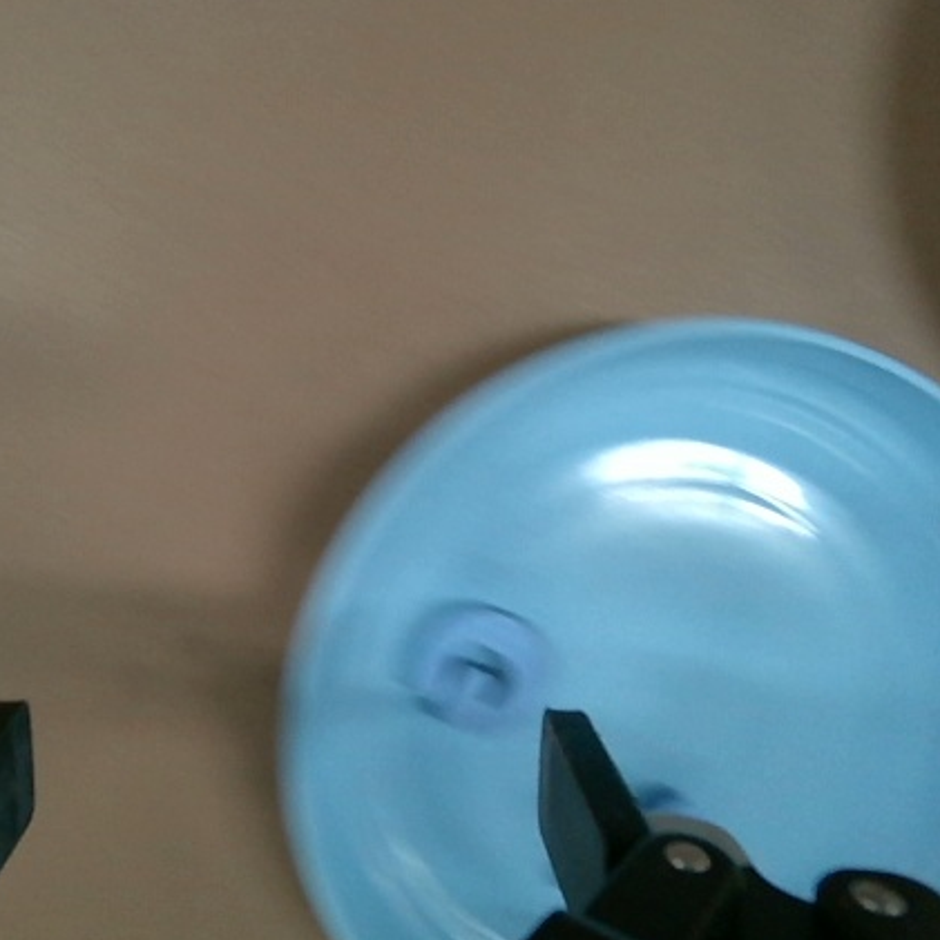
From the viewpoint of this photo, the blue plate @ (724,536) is 221 mm away.
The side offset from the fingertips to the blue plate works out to 108 mm to the right.
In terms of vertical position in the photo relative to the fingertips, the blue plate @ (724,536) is further up.
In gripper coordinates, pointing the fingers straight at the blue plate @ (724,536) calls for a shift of 108 mm to the right and 28 mm up.
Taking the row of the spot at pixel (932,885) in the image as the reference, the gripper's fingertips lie above it.
